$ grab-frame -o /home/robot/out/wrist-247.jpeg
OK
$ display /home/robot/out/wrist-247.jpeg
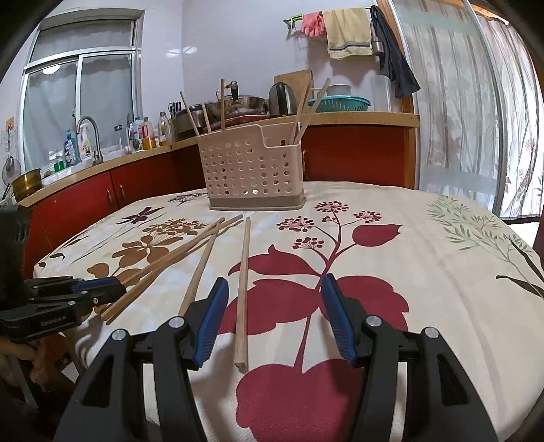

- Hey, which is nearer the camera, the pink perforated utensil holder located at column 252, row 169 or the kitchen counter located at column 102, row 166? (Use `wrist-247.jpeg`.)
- The pink perforated utensil holder.
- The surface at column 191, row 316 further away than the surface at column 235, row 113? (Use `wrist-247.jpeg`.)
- No.
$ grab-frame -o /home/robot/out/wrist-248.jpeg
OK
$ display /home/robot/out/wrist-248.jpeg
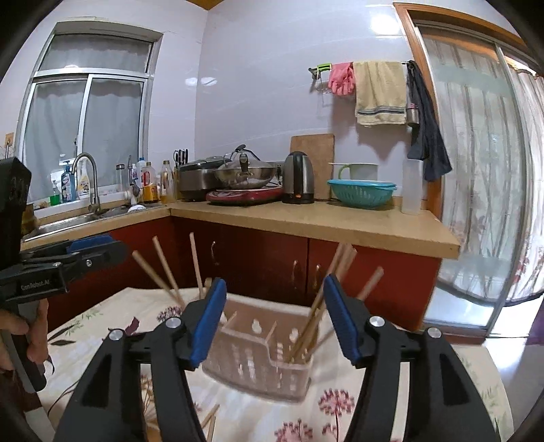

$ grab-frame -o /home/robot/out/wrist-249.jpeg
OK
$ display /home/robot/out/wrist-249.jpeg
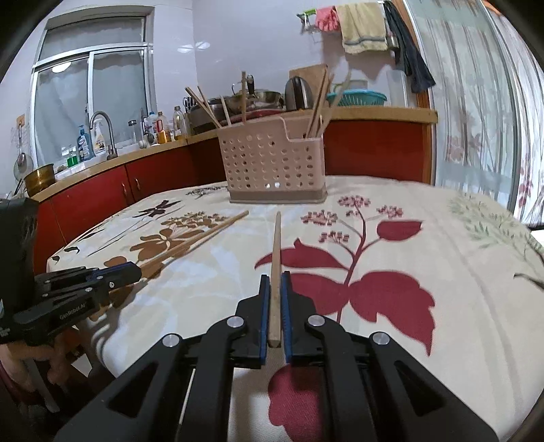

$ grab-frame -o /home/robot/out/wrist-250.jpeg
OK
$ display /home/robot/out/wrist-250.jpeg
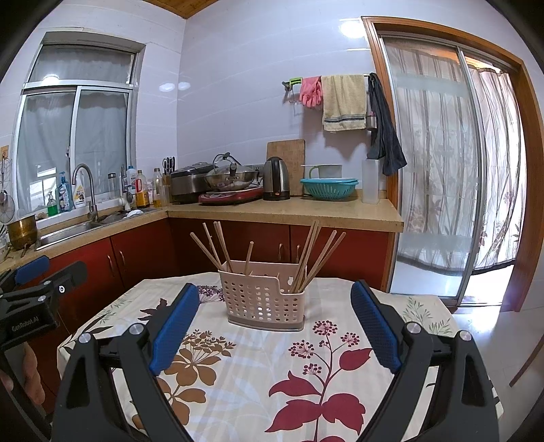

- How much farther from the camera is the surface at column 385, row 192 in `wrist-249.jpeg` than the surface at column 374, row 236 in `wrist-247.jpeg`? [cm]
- 12.0 cm.
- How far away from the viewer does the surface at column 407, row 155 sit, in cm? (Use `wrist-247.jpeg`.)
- Around 49.5 cm.
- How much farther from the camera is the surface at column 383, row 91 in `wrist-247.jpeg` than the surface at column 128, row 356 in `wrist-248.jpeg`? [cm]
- 60.5 cm.
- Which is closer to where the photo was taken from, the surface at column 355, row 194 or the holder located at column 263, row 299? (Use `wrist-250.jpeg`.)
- The holder located at column 263, row 299.
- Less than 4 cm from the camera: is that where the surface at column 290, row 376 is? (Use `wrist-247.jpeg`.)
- No.
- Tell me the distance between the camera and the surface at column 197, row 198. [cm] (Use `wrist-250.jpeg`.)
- Around 121.6 cm.
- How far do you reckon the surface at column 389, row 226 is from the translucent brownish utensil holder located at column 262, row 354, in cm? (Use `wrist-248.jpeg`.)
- Around 46.5 cm.
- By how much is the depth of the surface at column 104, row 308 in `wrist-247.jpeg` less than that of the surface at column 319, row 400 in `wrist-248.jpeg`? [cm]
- 8.3 cm.
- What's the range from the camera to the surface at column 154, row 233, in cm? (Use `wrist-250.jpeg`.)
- Around 98.9 cm.
